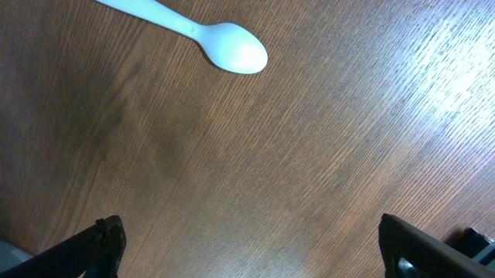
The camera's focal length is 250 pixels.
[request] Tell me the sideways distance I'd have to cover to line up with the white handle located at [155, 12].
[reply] Left by 7.0 centimeters.
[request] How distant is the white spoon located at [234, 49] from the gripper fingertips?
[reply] About 14.0 centimeters.
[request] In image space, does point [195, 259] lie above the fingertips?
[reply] No.
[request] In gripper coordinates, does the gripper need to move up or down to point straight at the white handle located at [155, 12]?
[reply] Up.
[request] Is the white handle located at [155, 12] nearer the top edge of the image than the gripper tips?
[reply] Yes.
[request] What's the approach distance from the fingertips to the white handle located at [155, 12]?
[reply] About 14.4 centimeters.
